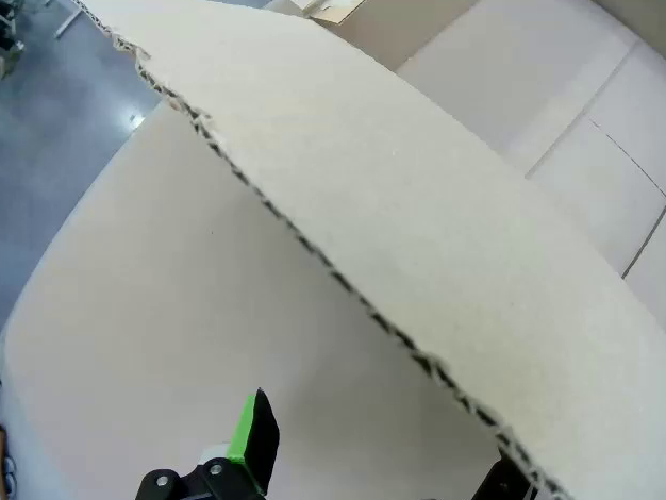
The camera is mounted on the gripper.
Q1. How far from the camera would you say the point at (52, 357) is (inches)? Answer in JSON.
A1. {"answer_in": 12.1}

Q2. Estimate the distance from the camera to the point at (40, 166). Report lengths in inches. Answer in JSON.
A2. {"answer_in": 61.3}

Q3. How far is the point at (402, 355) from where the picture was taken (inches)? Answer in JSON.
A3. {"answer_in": 9.3}

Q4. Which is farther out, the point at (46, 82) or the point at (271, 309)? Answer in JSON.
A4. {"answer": "point at (46, 82)"}

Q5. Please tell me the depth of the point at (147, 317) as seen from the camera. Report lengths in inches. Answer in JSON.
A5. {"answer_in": 11.2}

